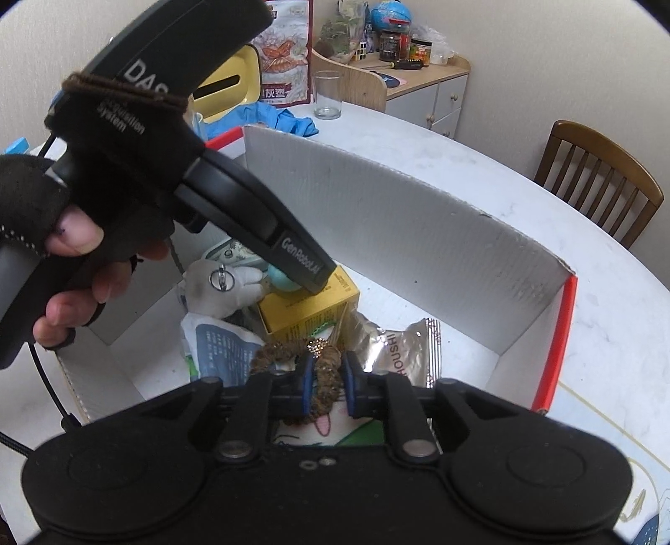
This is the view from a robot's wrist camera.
(1) For this photo, is the white plush keychain @ (222,285) or the brown glittery scrunchie @ (325,377) closer to the camera?
A. the white plush keychain
B. the brown glittery scrunchie
Solution: B
(2) How far is the point at (73,285) from me, looking through this camera?
A. 0.101 m
B. 0.213 m
Solution: A
(3) The white plush keychain @ (222,285) is how far from the brown glittery scrunchie @ (325,377)?
A. 0.049 m
B. 0.098 m
Solution: B
(4) How far back from the lens is the point at (477,362)?
A. 0.362 m
B. 0.085 m
C. 0.138 m
D. 0.224 m
Solution: D
(5) If you measured from the camera, would the point at (452,150) or the point at (220,144) be closer?
A. the point at (220,144)
B. the point at (452,150)
Solution: A
